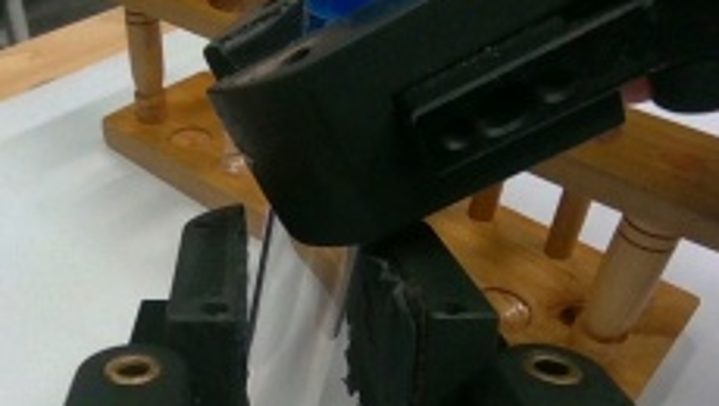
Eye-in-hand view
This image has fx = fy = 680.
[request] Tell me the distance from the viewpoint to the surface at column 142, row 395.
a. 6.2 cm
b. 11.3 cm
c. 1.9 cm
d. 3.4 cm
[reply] a
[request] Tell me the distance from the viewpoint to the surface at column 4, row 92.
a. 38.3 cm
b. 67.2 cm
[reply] a
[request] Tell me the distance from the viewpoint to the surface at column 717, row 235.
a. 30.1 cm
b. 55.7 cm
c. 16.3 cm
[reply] c
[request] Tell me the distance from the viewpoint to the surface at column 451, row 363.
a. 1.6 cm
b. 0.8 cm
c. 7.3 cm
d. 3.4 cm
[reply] c
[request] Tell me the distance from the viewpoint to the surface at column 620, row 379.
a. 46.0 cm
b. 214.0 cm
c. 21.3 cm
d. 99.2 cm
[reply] c
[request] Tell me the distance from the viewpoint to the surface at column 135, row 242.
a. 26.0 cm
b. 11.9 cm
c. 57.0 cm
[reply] a
